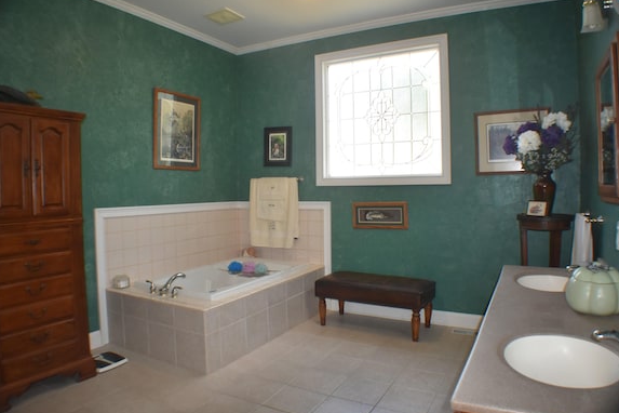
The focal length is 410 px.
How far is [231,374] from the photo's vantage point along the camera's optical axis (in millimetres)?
2529

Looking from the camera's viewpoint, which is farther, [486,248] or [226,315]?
[486,248]

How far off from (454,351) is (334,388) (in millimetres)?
990

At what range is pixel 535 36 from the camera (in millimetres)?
3008

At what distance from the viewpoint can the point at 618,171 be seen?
1.66 metres

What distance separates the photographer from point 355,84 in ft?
12.2

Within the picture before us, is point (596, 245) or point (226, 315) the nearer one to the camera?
point (596, 245)

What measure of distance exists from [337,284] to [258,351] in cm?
83

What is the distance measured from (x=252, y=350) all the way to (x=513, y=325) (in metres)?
2.02

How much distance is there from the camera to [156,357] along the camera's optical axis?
9.08ft

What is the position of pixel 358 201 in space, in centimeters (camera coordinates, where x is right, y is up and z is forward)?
(44, 4, 366)

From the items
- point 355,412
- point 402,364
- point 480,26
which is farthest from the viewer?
point 480,26

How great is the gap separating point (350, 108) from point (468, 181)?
125cm

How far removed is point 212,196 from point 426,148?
80.4 inches

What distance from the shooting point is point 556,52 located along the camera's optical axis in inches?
116

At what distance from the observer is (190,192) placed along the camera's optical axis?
3708mm

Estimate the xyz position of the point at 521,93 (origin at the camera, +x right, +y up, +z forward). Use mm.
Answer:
(1599, 853, 3061)

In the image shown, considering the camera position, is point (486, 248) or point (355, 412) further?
point (486, 248)

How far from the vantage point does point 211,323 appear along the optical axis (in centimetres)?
257

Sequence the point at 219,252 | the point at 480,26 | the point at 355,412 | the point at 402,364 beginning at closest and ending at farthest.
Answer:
the point at 355,412, the point at 402,364, the point at 480,26, the point at 219,252

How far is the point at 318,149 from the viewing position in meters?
3.81

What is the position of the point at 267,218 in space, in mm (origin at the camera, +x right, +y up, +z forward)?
(-412, -121, 3964)

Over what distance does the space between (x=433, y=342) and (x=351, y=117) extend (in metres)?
2.04
